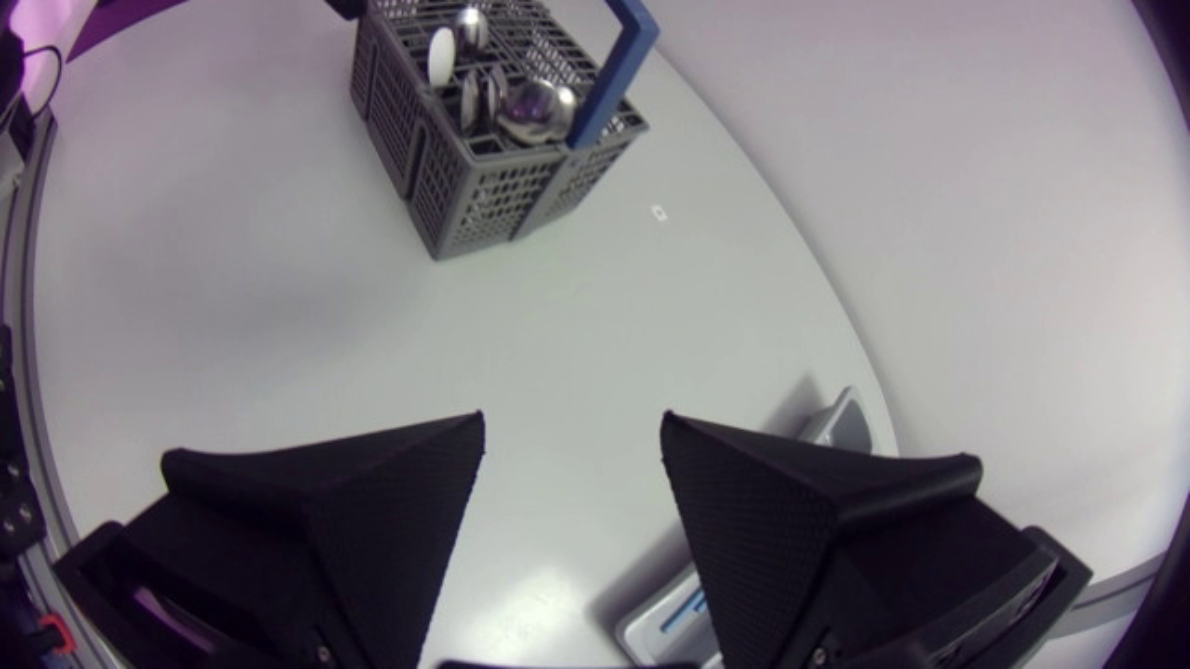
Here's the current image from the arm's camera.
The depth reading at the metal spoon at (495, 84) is 19 cm.
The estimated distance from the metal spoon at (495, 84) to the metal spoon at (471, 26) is 6 cm.
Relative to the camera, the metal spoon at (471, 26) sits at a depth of 20 cm.
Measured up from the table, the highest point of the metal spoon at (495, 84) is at 15 cm.
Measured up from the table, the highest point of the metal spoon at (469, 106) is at 15 cm.
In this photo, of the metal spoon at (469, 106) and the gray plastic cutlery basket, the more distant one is the gray plastic cutlery basket.
